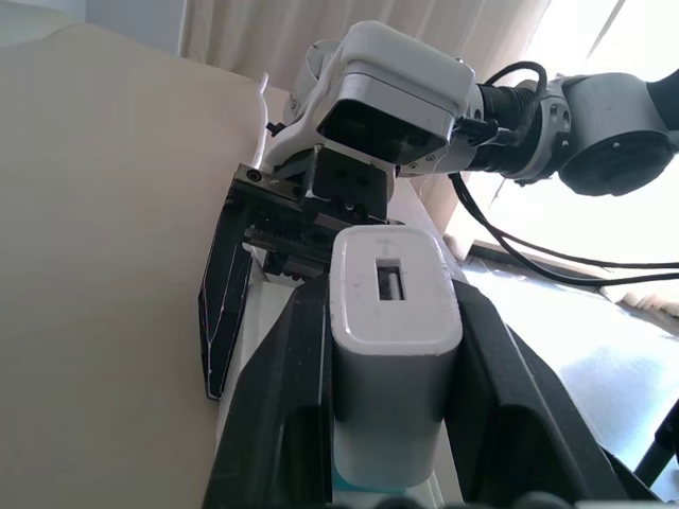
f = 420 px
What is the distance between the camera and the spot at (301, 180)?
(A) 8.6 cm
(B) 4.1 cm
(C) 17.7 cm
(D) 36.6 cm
C
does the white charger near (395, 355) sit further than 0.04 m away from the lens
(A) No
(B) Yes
B
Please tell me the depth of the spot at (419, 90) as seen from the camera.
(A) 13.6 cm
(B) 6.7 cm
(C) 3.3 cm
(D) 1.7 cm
A
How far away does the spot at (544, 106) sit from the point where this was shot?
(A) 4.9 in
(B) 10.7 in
B
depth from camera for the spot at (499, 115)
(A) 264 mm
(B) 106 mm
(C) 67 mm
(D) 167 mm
A
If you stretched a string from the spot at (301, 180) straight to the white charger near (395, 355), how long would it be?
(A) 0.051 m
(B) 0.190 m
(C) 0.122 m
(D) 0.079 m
C
